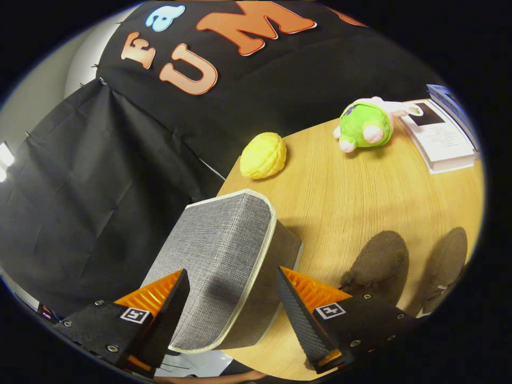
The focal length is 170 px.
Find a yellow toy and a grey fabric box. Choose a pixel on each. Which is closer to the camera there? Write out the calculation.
Yellow toy: pixel (262, 159), depth ~ 47.8 cm
Grey fabric box: pixel (229, 241), depth ~ 18.5 cm
Compare the depths: 18.5 < 47.8
Closer to the camera: grey fabric box
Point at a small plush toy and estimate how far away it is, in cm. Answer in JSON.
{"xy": [365, 129], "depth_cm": 22.1}
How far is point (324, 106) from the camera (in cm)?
48.1
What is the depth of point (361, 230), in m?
0.224
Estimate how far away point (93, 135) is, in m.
0.779
